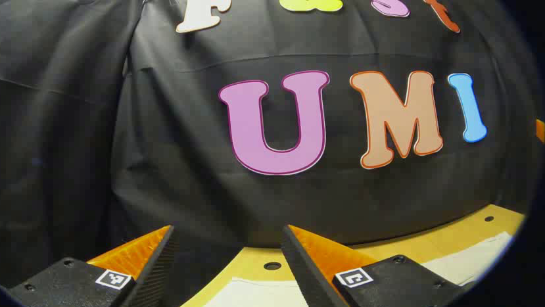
Distance of the cloth wall @ <179, 157> from the lens in centimetres? Number only.
56.7
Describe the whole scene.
A black cloth hangs as a backdrop, decorated with colourful cut-out letters, including a purple U, an orange-brown M and a blue I, with more letters cut off at the top. Below it is a yellow surface with dark round holes and pale patches. Two black and orange gripper fingers, each near a small square black-and-white marker, reach in from the bottom of the view.
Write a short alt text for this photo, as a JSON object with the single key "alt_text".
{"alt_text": "Wide-angle view past two gripper fingers toward colourful cut-out letters on a black cloth backdrop"}
Find the depth of the surface at <90, 68>. In centimetres, please. Number only.
43.7
Can you see whether the surface at <273, 289> or the surface at <143, 115> is farther from the camera?
surface at <143, 115>
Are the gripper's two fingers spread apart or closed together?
The two fingers are spread apart, with a clear gap between them.
Is the surface at <125, 217> more distant from the camera than 20cm? (Y/N)
Y
